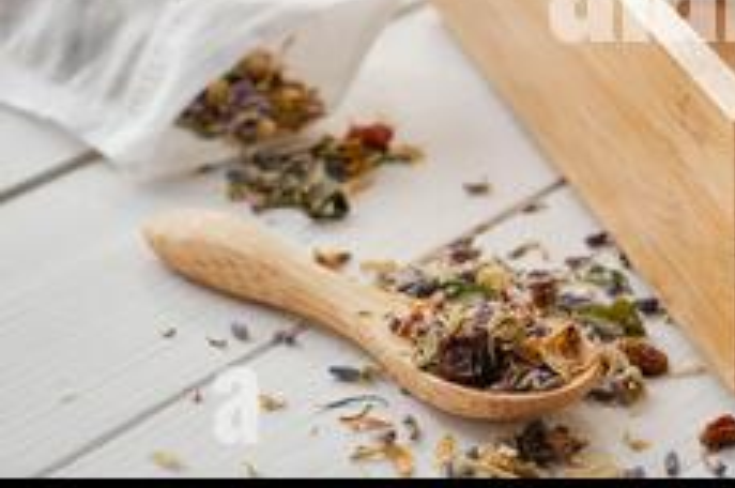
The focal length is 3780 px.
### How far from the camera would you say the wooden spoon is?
81.4 cm

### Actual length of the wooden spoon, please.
9.7 cm

